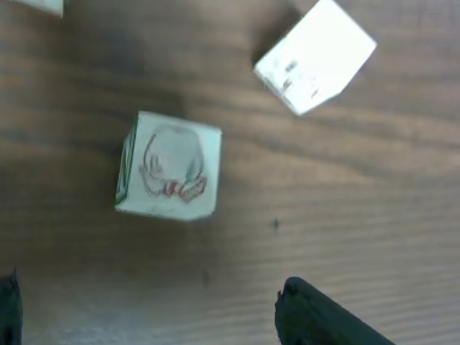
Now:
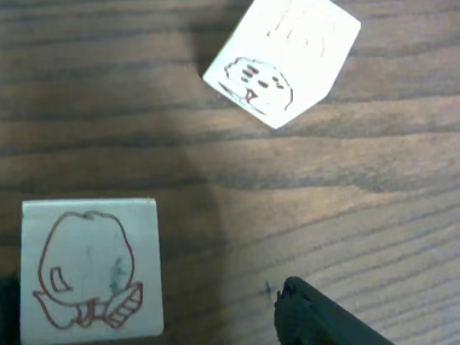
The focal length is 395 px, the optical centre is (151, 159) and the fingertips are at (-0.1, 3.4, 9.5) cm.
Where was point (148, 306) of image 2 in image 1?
[207, 193]
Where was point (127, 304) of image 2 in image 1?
[195, 188]
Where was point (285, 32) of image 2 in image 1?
[321, 42]
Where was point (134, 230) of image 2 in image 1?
[206, 145]
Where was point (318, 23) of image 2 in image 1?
[345, 41]
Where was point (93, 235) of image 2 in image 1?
[180, 142]
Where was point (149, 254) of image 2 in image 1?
[212, 162]
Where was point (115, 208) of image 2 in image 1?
[196, 128]
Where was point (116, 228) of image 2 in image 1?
[195, 140]
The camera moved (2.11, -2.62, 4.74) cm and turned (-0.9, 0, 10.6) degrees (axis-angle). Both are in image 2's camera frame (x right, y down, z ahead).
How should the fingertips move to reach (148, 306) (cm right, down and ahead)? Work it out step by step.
Same point in image 1: (207, 193)
Lens distortion: small
With the camera's turn undone = (207, 193) rotated by (0.9, 0, -10.6) degrees = (212, 176)
Shift in y = 176 - 306 = -130 px
Pixels from centre = 176 - 159 = 17 px
Depth = (focal length * move down - pixels from centre * move ahead) / shift = (395 * (-2.62) - 17 * 4.74) / (-130) = (-1034.9 - 80.58) / (-130) = -1115.48 / (-130) = 8.6 cm
Right of the camera = (x - centre x) * depth / focal length = (148 - 151) * 8.6 / 395 = -0.1 cm
Down from the camera = (y - centre y) * depth / focal length = (306 - 159) * 8.6 / 395 = 3.2 cm
Offset = (right, down, depth) - fingertips = (-0.1, 3.2, 8.6) - (-0.1, 3.4, 9.5) = (0.0, -0.2, -0.9) cm
Between the fingers? yes
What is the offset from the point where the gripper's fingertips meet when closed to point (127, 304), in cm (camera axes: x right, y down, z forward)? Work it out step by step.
Same point in image 1: (195, 188)
Lens distortion: small
With the camera's turn undone = (195, 188) rotated by (0.9, 0, -10.6) degrees = (199, 173)
Shift in y = 173 - 304 = -131 px
Pixels from centre = 173 - 159 = 14 px
Depth = (focal length * move down - pixels from centre * move ahead) / shift = (395 * (-2.62) - 14 * 4.74) / (-131) = (-1034.9 - 66.36) / (-131) = -1101.26 / (-131) = 8.4 cm
Right of the camera = (x - centre x) * depth / focal length = (127 - 151) * 8.4 / 395 = -0.5 cm
Down from the camera = (y - centre y) * depth / focal length = (304 - 159) * 8.4 / 395 = 3.1 cm
Offset = (right, down, depth) - fingertips = (-0.5, 3.1, 8.4) - (-0.1, 3.4, 9.5) = (-0.4, -0.3, -1.1) cm
Between the fingers? yes
